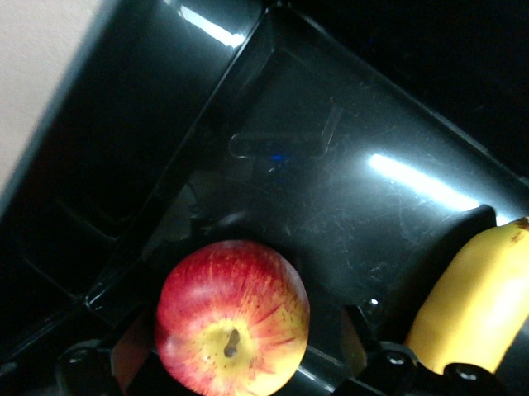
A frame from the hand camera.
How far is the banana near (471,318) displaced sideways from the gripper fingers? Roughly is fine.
Roughly 0.11 meters right.
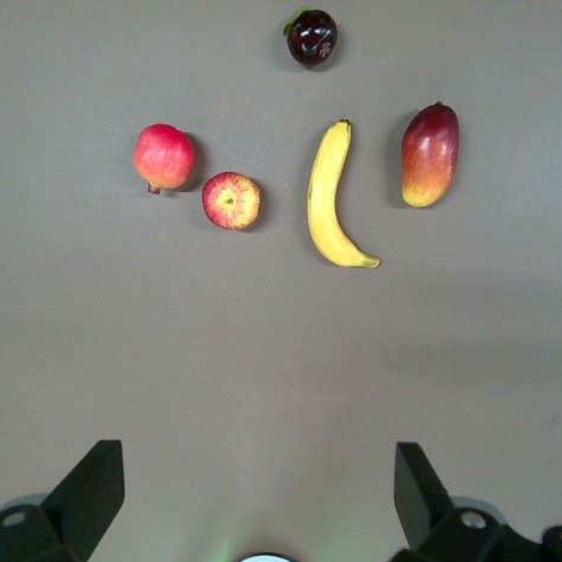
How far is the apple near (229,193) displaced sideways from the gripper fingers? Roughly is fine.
Roughly 0.06 meters left.
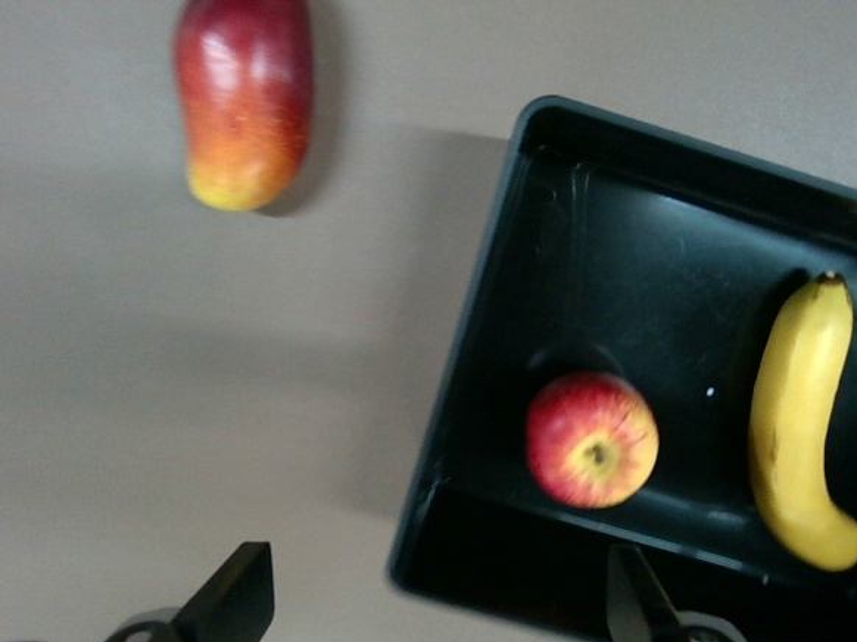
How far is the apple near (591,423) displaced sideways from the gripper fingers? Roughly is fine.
Roughly 0.07 meters right.
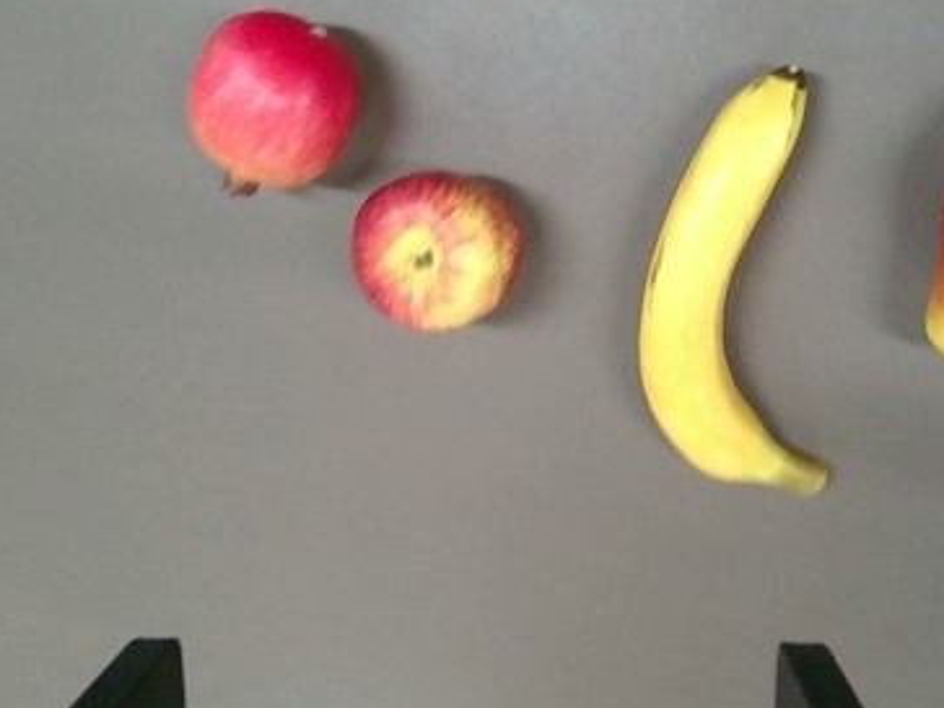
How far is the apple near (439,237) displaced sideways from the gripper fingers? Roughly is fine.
Roughly 0.03 meters left.
